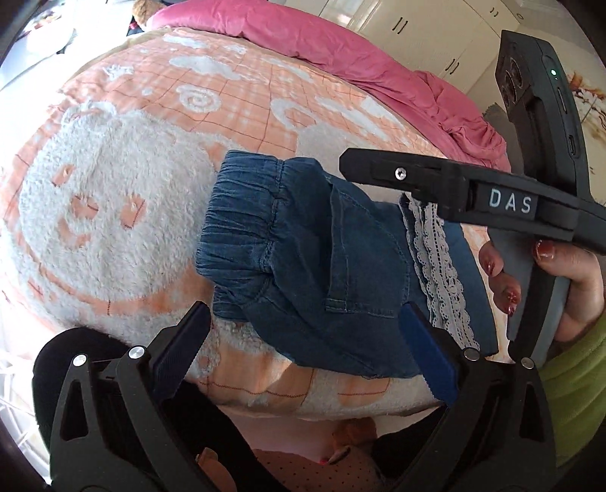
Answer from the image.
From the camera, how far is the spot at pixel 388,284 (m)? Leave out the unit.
0.184
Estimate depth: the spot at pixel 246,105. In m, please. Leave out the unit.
0.272
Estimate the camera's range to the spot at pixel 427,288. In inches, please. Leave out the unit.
8.1
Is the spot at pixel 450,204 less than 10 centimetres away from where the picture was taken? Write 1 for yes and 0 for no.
1
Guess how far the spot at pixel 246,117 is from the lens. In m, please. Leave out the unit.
0.257
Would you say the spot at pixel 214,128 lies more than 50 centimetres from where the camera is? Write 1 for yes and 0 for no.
0
